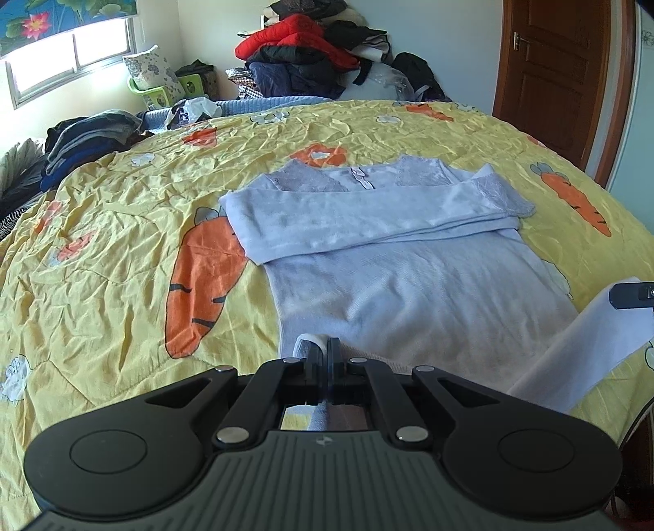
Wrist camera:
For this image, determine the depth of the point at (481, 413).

0.063m

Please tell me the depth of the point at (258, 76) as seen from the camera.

1.359m

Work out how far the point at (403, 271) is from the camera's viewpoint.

0.279m

